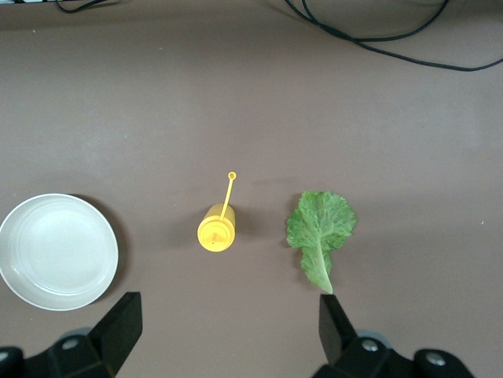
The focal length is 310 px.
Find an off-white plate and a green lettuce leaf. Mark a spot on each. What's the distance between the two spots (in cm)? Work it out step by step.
Off-white plate: at (58, 243), depth ≈ 51.8 cm
Green lettuce leaf: at (322, 222), depth ≈ 51.8 cm
Offset across the image ≈ 45.4 cm
Depth offset = 51.8 - 51.8 = 0.0 cm
Straight-line distance = sqrt(offset across the image^2 + depth offset^2) = sqrt(45.4^2 + 0.0^2) = 45.4 cm
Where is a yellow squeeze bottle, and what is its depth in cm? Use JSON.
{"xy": [215, 231], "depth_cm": 37.8}
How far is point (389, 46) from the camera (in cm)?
51.6
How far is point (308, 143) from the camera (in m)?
0.525
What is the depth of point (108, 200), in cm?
52.0
